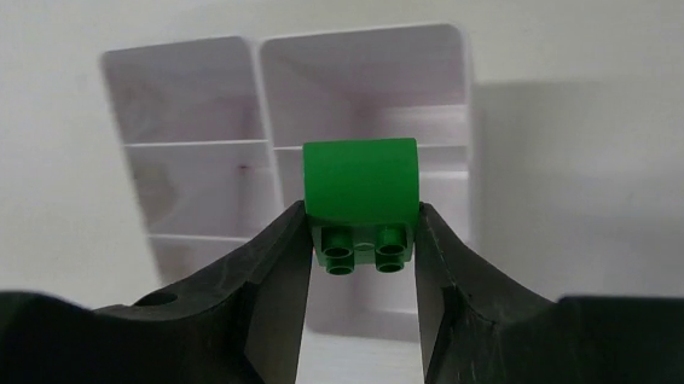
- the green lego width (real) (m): 0.032
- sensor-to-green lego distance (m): 0.137
